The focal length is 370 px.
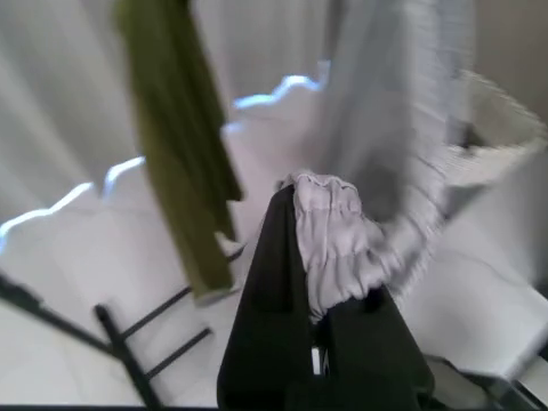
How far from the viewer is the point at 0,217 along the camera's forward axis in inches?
48.10

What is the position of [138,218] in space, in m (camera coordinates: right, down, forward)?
(-0.471, 0.046, 1.281)

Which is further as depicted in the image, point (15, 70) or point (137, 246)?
point (137, 246)

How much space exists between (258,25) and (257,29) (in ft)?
0.04

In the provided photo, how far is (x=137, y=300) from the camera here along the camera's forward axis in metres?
1.11

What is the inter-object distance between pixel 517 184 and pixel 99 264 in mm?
1470

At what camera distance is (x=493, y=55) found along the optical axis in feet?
4.64

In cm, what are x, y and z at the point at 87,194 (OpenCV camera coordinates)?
(-68.2, -4.0, 133.8)

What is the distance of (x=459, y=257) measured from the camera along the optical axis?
3.834ft

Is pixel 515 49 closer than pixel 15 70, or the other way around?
pixel 15 70

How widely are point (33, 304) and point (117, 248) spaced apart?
2.000ft

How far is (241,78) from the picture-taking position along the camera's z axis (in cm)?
144.2

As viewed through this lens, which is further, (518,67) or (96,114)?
(518,67)

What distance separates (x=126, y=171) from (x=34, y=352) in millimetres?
671

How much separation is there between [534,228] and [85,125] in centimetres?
150.5

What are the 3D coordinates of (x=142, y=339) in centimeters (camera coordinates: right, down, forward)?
(-37.7, 38.4, 104.7)

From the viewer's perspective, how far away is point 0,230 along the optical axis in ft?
4.05

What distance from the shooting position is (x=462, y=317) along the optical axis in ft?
3.47

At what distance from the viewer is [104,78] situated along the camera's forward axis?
1.11 m

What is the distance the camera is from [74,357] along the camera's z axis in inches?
40.28

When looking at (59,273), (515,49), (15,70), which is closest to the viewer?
(15,70)

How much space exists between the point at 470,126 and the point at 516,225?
41.6cm

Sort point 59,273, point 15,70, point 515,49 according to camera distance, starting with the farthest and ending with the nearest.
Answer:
point 515,49 → point 59,273 → point 15,70
